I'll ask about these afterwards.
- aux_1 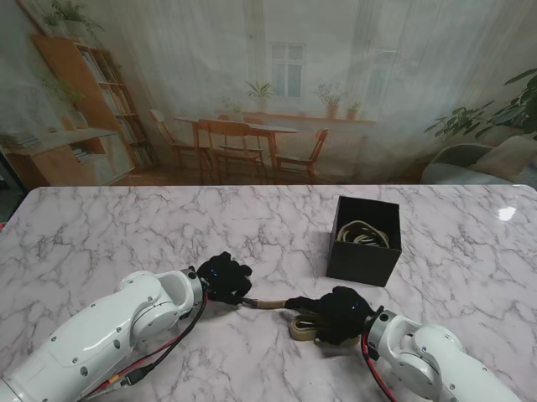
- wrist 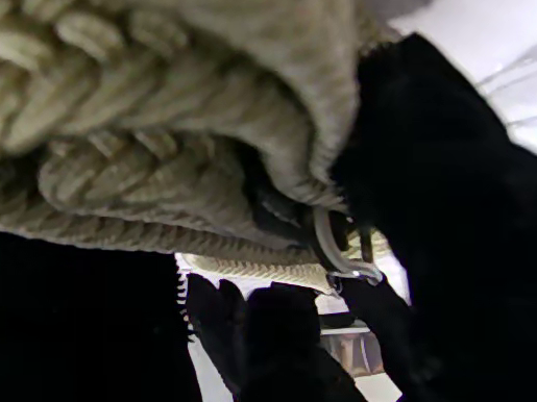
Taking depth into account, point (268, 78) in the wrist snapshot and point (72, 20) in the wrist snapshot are 23 mm apart.
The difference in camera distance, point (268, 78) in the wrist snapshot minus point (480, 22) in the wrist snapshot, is -53 mm.
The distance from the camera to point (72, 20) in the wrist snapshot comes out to 51 mm.
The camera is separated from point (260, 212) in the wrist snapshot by 92 mm.
